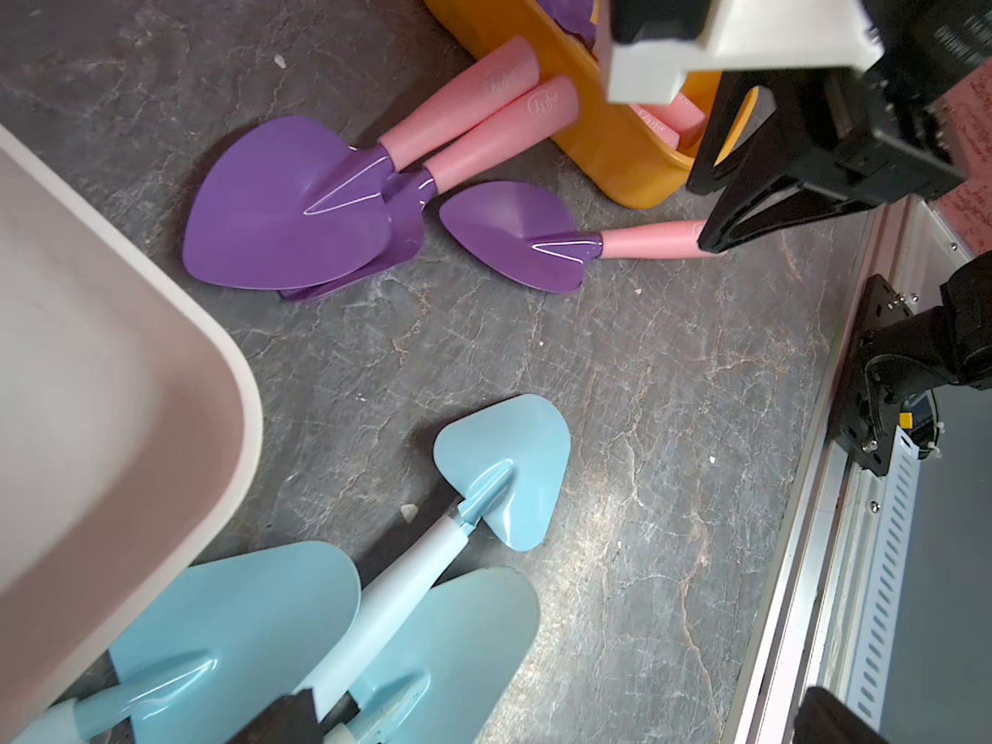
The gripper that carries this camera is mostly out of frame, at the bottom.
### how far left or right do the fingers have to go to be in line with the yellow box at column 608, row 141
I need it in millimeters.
37mm right.

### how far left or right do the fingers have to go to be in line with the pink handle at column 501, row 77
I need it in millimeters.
28mm left.

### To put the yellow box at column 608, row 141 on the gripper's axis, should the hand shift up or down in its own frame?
Up.

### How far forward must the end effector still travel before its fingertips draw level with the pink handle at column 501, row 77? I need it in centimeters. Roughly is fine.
27cm.

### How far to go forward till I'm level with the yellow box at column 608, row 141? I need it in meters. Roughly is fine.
0.30m.

